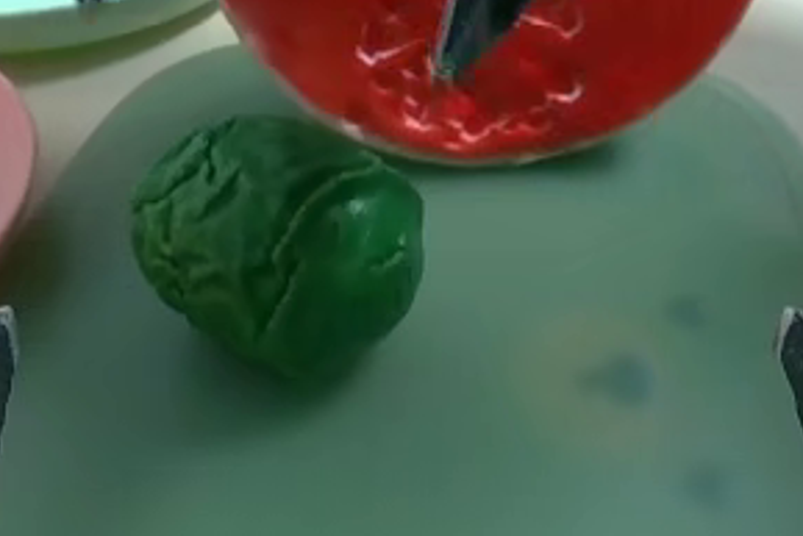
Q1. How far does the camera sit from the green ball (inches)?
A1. approx. 8.6 in

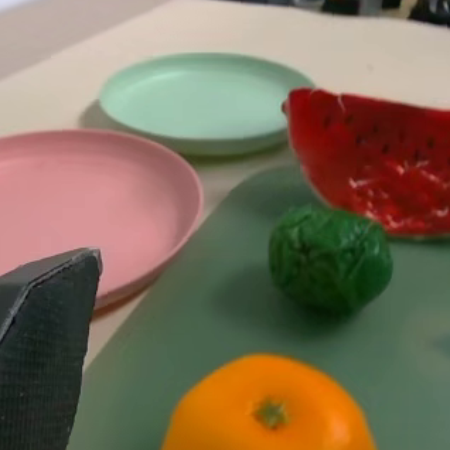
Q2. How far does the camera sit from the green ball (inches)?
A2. approx. 10.1 in

